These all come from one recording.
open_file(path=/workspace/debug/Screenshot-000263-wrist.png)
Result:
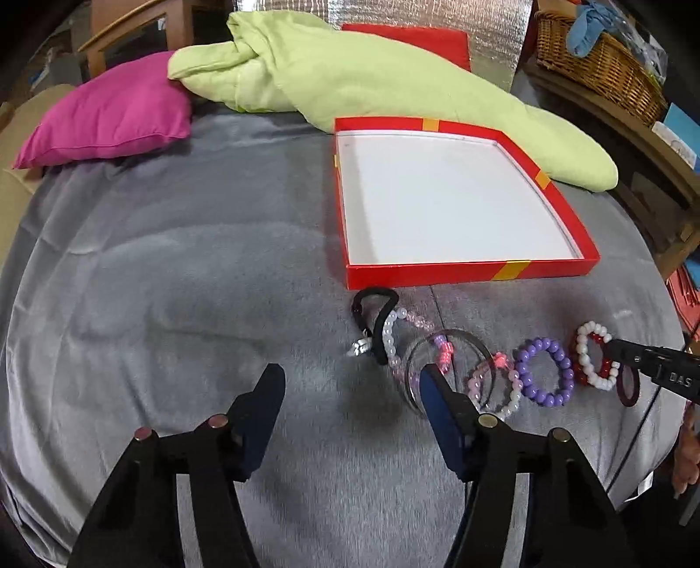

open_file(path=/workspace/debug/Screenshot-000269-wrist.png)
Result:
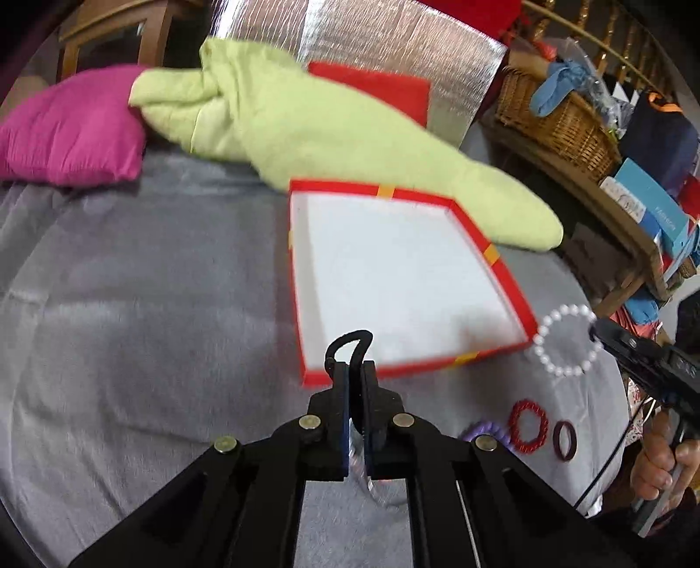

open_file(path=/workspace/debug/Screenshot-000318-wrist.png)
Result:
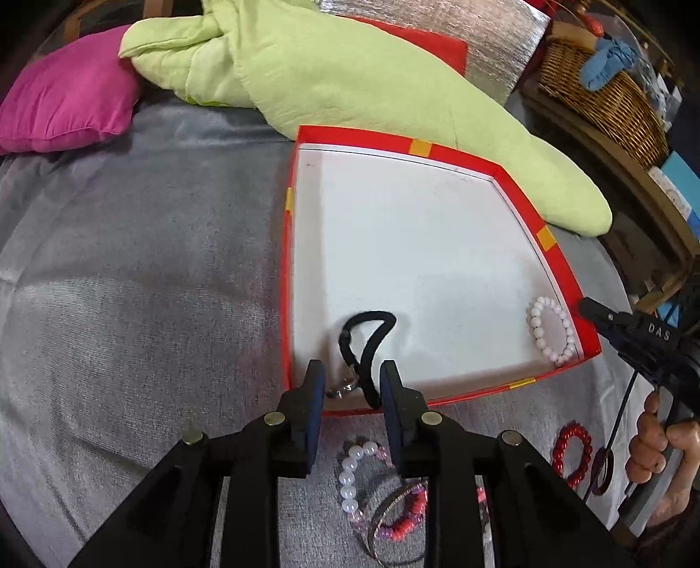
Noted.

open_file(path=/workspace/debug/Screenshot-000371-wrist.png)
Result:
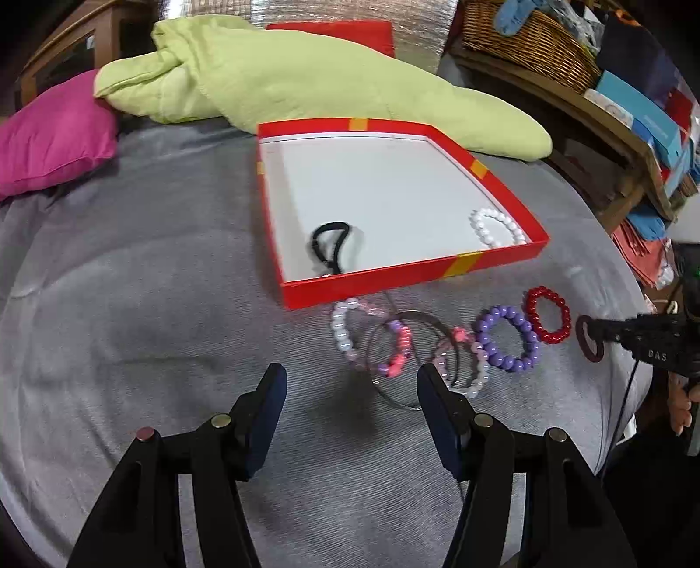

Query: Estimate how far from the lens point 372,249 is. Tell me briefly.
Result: About 0.212 m.
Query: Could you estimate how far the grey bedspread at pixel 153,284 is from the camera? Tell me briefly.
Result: Close to 0.169 m.
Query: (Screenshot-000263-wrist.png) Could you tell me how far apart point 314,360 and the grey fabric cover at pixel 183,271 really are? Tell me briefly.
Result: ~0.140 m
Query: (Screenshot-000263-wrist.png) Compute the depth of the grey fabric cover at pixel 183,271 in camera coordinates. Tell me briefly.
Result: I'd say 0.199 m.
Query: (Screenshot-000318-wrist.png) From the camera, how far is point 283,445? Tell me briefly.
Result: Its depth is about 0.070 m.
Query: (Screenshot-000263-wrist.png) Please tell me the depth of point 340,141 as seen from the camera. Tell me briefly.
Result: Approximately 0.321 m.
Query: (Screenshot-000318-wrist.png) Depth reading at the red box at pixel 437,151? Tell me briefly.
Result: It's about 0.271 m away.
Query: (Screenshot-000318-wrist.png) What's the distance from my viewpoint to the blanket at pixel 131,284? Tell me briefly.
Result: Around 0.139 m.
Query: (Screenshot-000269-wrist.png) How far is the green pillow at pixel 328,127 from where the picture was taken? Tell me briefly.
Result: About 0.302 m from the camera.
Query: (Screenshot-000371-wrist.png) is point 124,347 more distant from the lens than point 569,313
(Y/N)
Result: N
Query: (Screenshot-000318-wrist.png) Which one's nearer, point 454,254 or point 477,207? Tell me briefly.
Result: Point 454,254 is in front.
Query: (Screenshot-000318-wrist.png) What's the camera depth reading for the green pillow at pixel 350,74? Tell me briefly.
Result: 0.208 m, roughly.
